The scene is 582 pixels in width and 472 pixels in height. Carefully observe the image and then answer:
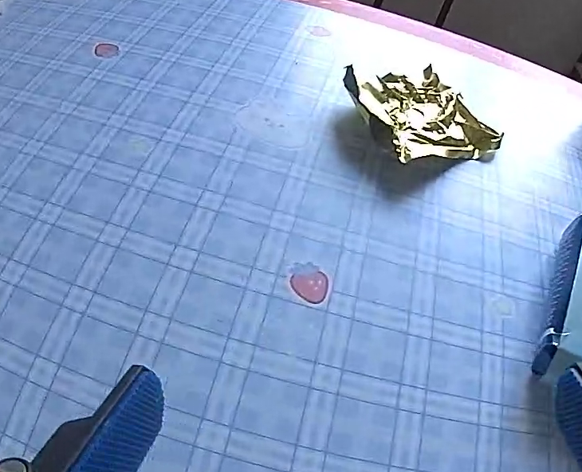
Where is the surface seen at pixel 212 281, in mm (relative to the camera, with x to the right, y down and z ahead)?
(-49, 28, 302)

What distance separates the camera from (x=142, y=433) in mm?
101

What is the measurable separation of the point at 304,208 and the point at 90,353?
176 millimetres

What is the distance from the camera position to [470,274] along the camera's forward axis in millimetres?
332

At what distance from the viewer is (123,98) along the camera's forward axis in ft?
1.29

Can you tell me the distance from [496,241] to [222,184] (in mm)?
212

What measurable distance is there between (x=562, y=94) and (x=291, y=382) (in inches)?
19.51

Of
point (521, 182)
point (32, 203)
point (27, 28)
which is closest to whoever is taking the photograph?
point (32, 203)

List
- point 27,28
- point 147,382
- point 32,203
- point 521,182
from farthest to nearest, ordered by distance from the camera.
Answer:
point 27,28 → point 521,182 → point 32,203 → point 147,382

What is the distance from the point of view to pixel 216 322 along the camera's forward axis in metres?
0.28

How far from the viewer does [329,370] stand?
27.6cm

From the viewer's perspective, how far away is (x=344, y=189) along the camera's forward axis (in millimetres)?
365

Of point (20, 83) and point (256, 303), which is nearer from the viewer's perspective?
point (256, 303)

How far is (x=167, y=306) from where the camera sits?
11.26 inches

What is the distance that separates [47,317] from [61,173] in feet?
0.39

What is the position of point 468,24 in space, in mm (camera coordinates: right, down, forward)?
(513, -638, 1301)

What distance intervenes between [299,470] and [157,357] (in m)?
0.10

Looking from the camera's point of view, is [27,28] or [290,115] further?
[27,28]

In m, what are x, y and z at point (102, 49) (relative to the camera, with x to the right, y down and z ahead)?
(-0.190, -0.180, 0.435)

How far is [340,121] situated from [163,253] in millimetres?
197

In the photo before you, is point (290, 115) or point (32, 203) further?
point (290, 115)

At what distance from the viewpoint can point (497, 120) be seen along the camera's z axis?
1.507ft

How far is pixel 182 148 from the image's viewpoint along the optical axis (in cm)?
36.6
